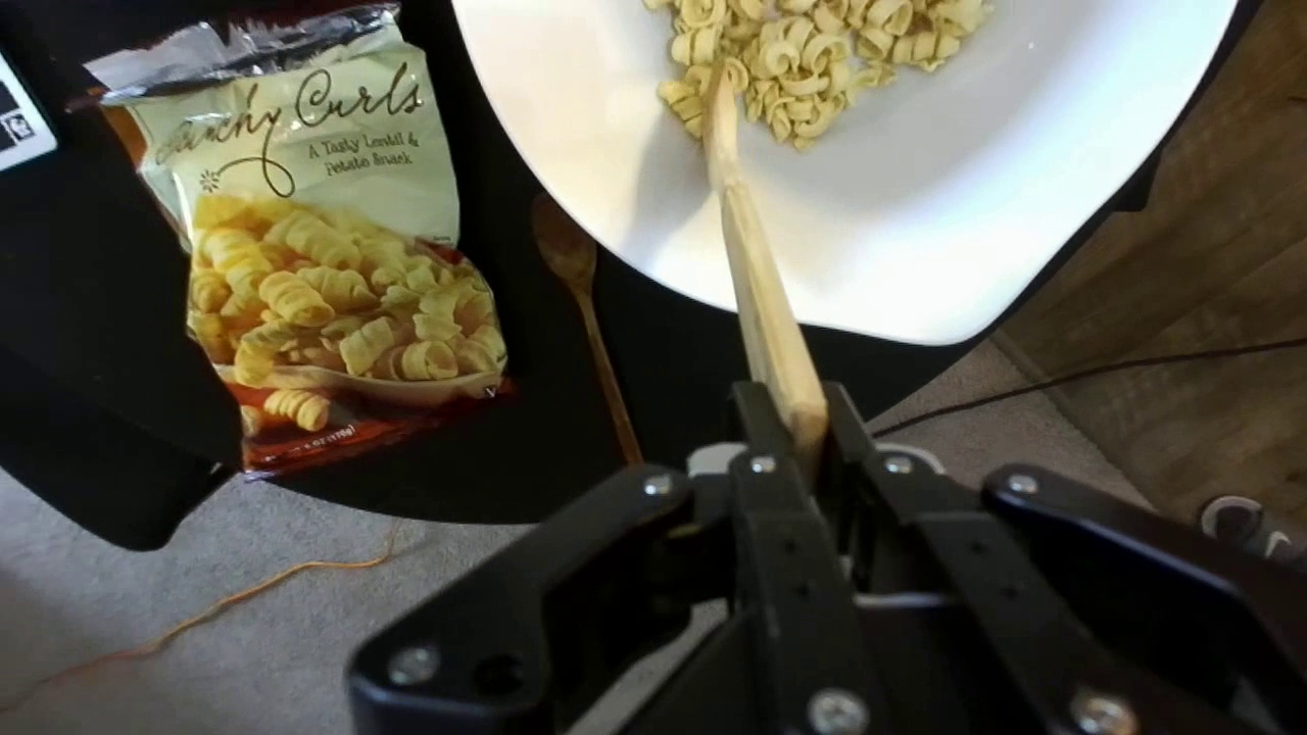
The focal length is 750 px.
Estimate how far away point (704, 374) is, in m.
0.536
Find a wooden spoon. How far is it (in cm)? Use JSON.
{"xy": [569, 251], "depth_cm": 50.2}
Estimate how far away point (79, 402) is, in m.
1.120
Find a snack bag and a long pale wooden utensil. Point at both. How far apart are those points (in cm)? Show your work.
Snack bag: at (279, 129), depth ~ 43.2 cm
Long pale wooden utensil: at (782, 369), depth ~ 16.2 cm
Gap in the image plane ~ 28.2 cm
Depth gap = 43.2 - 16.2 = 27.0 cm
Distance = sqrt(gap in the image plane**2 + depth gap**2) = sqrt(28.2**2 + 27.0**2) = 39.0 cm
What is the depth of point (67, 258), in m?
0.580
